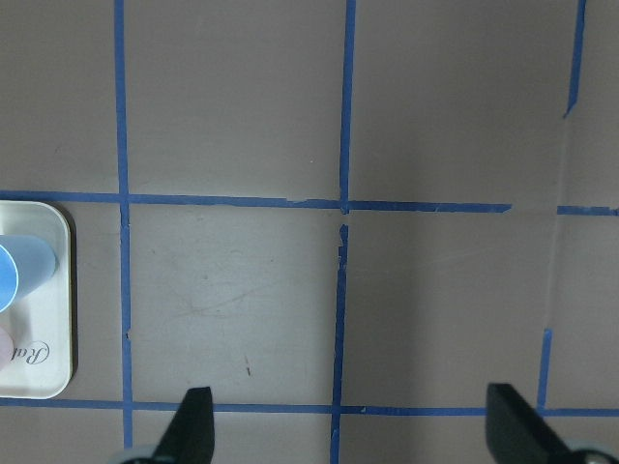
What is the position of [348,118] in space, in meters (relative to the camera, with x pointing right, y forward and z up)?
(0.037, 0.481, 0.121)

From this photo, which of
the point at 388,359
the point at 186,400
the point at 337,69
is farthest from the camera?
the point at 388,359

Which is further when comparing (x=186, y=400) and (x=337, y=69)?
(x=337, y=69)

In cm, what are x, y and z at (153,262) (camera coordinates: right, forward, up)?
(-17.8, 49.7, -3.5)

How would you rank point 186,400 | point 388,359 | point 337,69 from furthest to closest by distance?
point 388,359, point 337,69, point 186,400

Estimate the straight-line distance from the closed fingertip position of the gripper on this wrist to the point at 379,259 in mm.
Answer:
348

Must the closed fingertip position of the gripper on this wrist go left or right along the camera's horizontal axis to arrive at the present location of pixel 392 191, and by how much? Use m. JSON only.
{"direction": "right", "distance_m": 0.074}

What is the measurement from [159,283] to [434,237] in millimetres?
312

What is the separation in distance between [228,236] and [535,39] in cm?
39.2

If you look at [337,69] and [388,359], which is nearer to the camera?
[337,69]

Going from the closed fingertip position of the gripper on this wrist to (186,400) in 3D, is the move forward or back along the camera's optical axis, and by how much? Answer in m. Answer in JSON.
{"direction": "back", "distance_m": 0.026}

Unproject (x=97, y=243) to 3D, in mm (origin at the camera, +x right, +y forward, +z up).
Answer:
(-239, 493, -13)

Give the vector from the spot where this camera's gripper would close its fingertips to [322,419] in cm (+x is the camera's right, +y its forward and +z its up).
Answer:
(-0.2, 36.4, -16.2)

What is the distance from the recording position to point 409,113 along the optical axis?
48.2 centimetres

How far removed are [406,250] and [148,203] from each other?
0.950ft

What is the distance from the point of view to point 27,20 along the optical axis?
462 mm

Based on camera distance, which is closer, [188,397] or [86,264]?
[188,397]

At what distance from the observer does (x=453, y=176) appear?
49.1cm

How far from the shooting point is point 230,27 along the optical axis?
467 mm

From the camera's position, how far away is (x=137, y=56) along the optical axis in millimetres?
469

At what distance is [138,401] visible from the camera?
0.52 meters

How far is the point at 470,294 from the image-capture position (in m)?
0.51

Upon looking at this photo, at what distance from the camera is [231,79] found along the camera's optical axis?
1.554 ft

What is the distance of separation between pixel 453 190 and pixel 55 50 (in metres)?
0.45

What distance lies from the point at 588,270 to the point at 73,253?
22.80 inches

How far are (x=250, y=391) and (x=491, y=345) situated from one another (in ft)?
0.93

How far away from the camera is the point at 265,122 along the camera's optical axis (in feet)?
1.57
